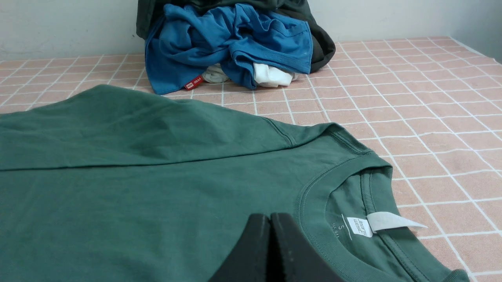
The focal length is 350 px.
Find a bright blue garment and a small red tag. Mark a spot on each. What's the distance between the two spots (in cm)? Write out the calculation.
Bright blue garment: pixel (236, 36), depth ~ 55.6 cm
Small red tag: pixel (192, 84), depth ~ 57.6 cm
Offset across the image ~ 10.1 cm
Depth offset = 57.6 - 55.6 = 2.0 cm
Distance = sqrt(offset across the image**2 + depth offset**2) = sqrt(10.1**2 + 2.0**2) = 10.3 cm
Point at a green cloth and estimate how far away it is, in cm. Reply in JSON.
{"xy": [140, 171], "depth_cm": 40.2}
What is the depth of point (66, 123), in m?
0.488
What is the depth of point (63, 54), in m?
0.733
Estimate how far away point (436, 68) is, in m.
0.630
